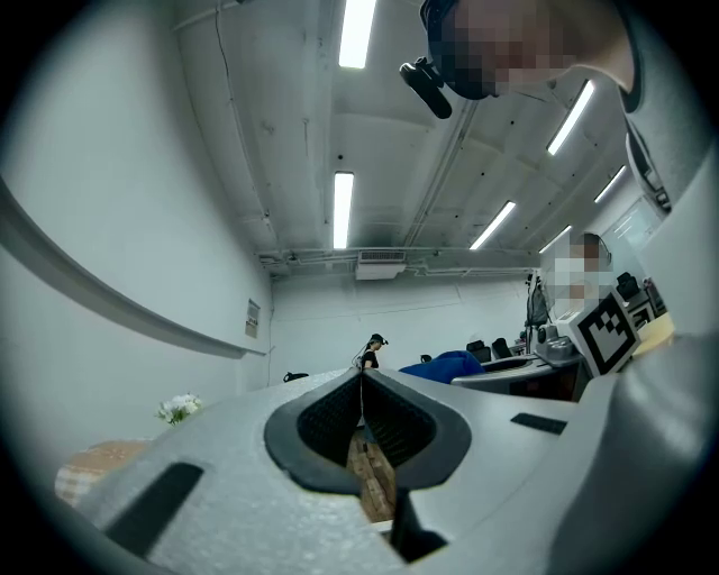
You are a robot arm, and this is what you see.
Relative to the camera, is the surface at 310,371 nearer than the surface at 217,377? no
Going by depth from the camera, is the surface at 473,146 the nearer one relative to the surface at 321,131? no
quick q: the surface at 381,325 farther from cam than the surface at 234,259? yes
